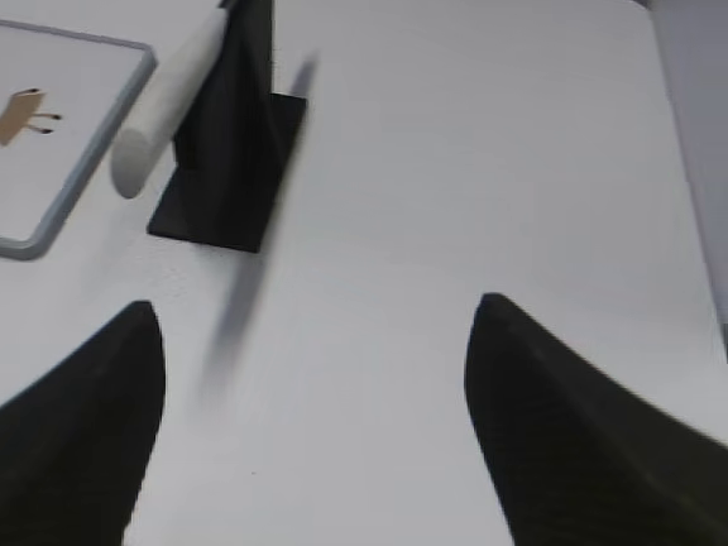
1. What does the knife measure across? In cm, please. Round it.
2 cm
2. Quick one: depth of the stand?
[A] 40 cm [B] 84 cm [C] 19 cm
[A]
